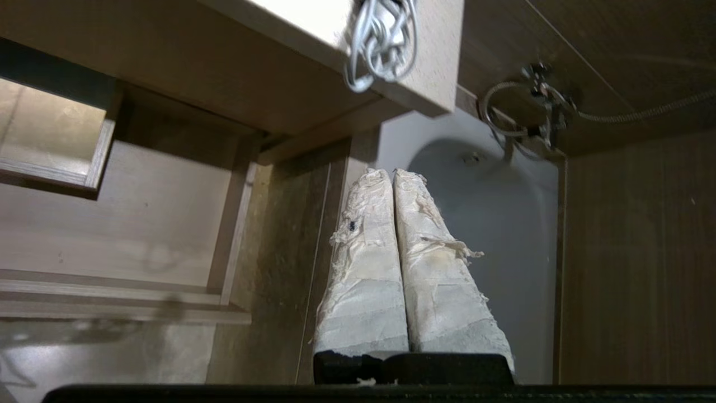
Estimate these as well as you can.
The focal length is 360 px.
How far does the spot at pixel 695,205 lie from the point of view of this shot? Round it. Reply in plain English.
The camera's distance to the spot at pixel 695,205 comes out to 34 inches.

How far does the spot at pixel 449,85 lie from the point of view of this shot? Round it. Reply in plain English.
The camera's distance to the spot at pixel 449,85 comes out to 19 inches.

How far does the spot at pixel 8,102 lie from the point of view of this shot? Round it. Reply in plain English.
The camera's distance to the spot at pixel 8,102 comes out to 26 inches.

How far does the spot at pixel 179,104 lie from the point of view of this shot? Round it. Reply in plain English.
The camera's distance to the spot at pixel 179,104 comes out to 28 inches.

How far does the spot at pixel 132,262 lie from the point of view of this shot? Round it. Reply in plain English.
The camera's distance to the spot at pixel 132,262 comes out to 29 inches.

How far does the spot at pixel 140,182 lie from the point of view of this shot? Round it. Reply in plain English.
The camera's distance to the spot at pixel 140,182 comes out to 29 inches.

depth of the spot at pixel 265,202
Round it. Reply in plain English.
Measured from the camera, the spot at pixel 265,202 is 38 inches away.

